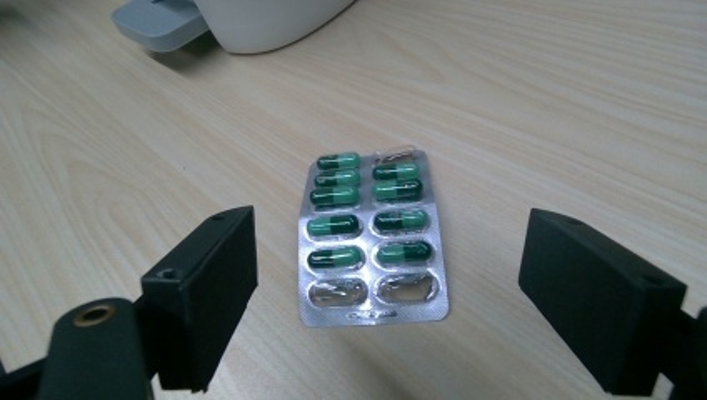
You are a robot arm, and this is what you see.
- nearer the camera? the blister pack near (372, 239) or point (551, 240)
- point (551, 240)
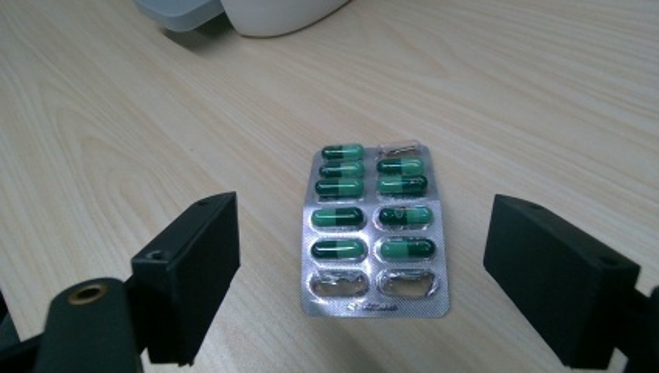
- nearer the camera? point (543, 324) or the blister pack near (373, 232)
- point (543, 324)
